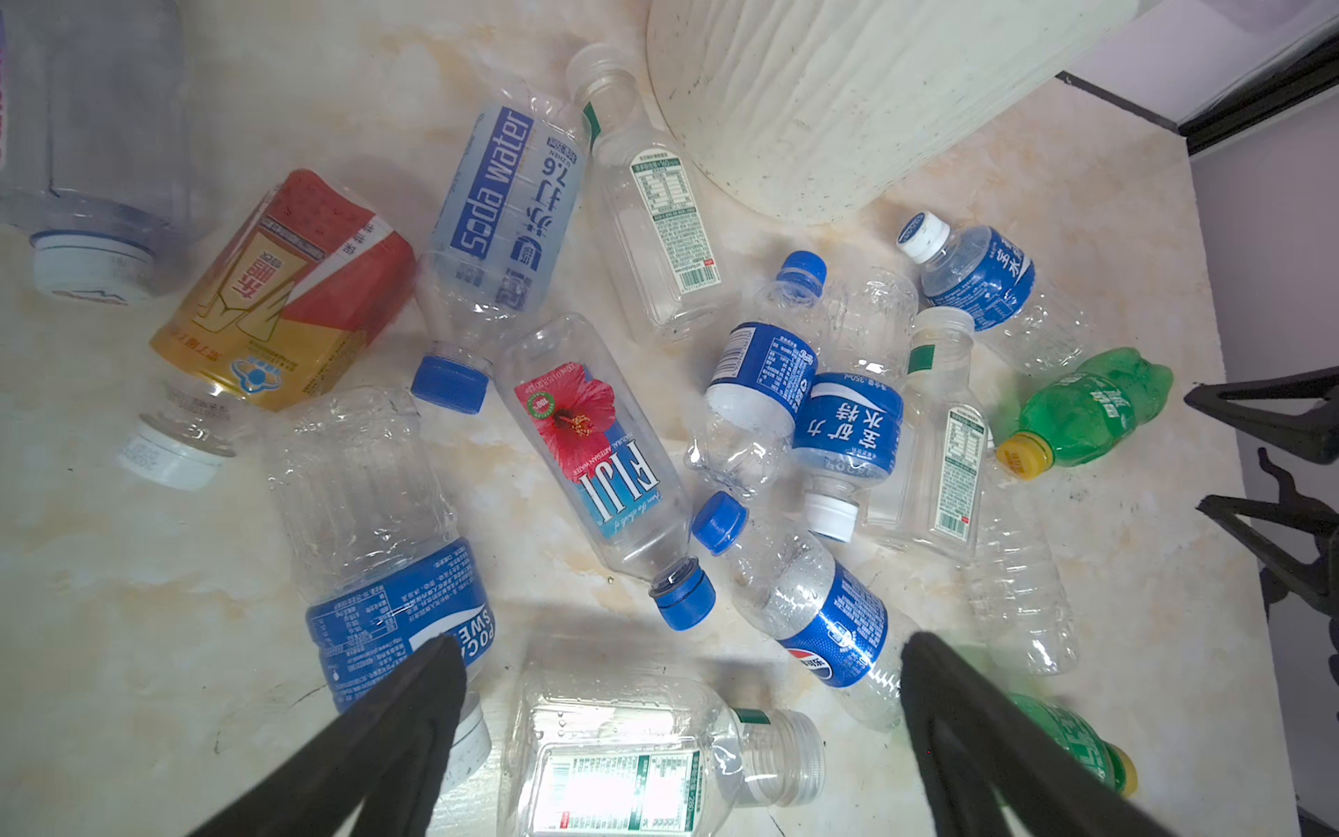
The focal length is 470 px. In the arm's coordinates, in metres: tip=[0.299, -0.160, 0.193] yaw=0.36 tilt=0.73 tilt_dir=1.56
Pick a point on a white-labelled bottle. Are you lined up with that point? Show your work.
White-labelled bottle: pixel (623, 761)
Going straight down, the gripper lands at: (572, 563)
Error right in the picture ≈ 0.018 m
Error up in the picture ≈ -0.072 m
Picture right, in the arm's axes = (cos(yaw), sin(yaw)) = (cos(0.36), sin(0.36)) = (0.936, 0.352)
Picture up, in the arm's axes = (-sin(yaw), cos(yaw)) = (-0.352, 0.936)
Move = error right × picture right + error up × picture up = 0.018 × (0.936, 0.352) + (-0.072) × (-0.352, 0.936) = (0.042, -0.061) m
Target = tip + move = (0.299, -0.160) + (0.042, -0.061) = (0.341, -0.221) m
Length of the move = √(0.042² + (-0.061)²) = 0.074 m
Lined up (within 0.02 m)? 0.074 ≥ 0.02, so no
